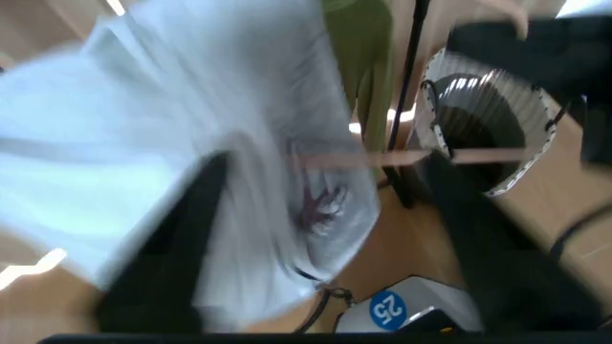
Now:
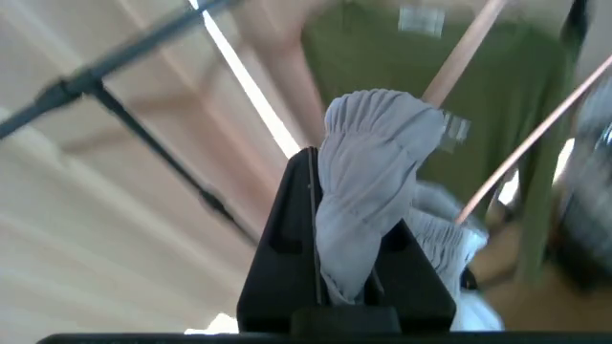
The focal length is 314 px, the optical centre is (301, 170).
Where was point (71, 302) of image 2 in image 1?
out of view
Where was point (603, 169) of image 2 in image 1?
[431, 115]
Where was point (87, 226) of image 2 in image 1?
out of view
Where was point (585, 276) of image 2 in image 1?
[414, 195]
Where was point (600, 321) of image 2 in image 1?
[415, 226]
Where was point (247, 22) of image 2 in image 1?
out of view
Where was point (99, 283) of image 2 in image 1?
out of view
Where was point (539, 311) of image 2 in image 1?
[380, 221]
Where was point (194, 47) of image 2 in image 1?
out of view
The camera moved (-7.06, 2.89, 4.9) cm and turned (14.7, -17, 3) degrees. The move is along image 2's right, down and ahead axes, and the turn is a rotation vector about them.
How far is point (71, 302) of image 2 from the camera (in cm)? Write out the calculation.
In image 1: out of view, so can't triangulate
Depth by eye: about 100.9 cm
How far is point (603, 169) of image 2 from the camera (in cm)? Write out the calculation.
In image 1: (431, 115)
Lens distortion: too large to triangulate
Depth by eye: about 66.1 cm
